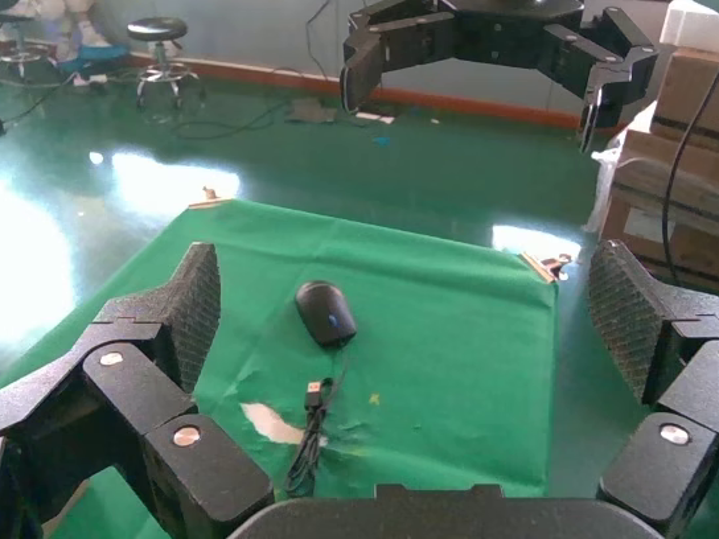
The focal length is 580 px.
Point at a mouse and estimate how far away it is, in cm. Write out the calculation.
Position in the image: (323, 311)
Edge pixels: (310, 282), (342, 345)
Span in the image = √((342 - 310)² + (345 - 282)²) = 71 px
Actual span ≈ 8.9 cm
Depth = focal length · actual span / span in the image = 580 · 8.9 / 71 = 72.7 cm
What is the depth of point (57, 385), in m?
0.100
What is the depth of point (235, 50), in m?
2.473
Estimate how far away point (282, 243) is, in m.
0.848
